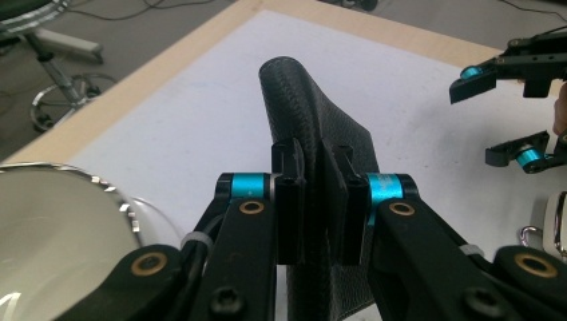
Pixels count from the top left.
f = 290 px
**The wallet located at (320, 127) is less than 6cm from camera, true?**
no

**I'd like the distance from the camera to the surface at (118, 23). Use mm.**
About 1610mm.

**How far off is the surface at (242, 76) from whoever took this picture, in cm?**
Approximately 36.5cm.

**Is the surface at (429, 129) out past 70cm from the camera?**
no

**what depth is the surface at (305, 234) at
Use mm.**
Roughly 97mm.

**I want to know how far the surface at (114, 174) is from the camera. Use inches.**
Looks like 10.8in.

